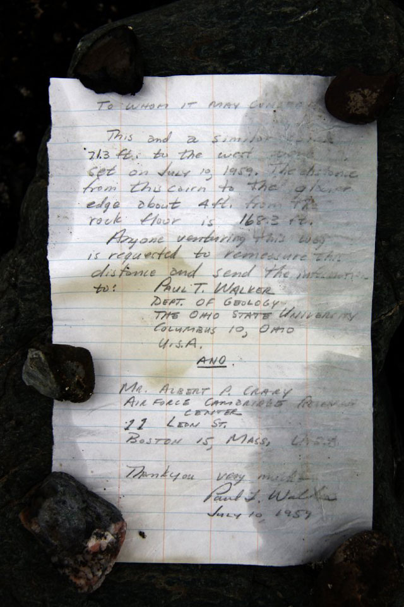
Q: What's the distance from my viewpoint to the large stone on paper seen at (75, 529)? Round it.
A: 26 centimetres.
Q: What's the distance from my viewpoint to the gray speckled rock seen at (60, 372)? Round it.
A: 27 centimetres.
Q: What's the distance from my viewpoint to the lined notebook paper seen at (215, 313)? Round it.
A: 28 centimetres.
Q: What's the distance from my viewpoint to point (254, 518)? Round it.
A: 28 centimetres.
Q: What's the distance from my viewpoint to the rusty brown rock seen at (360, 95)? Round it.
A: 27 centimetres.
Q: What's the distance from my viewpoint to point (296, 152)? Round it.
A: 28 centimetres.
